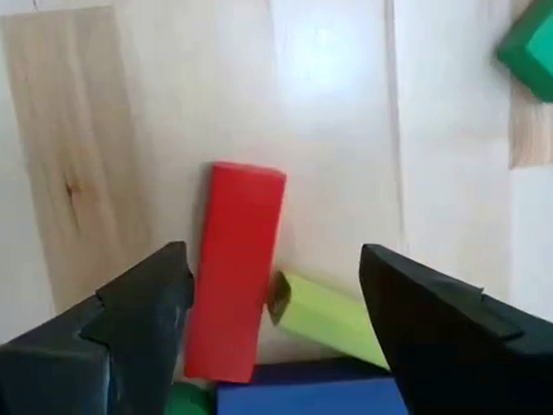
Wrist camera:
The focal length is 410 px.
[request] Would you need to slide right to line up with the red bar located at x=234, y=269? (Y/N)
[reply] N
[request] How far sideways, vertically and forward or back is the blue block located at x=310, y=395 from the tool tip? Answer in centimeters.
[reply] Right 1cm / down 7cm / forward 2cm
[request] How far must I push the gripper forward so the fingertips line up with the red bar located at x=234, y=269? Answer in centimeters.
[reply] 2cm
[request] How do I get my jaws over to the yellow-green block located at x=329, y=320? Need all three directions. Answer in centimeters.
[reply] Right 2cm / down 3cm / forward 1cm
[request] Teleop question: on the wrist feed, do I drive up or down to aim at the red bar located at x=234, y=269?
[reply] Down
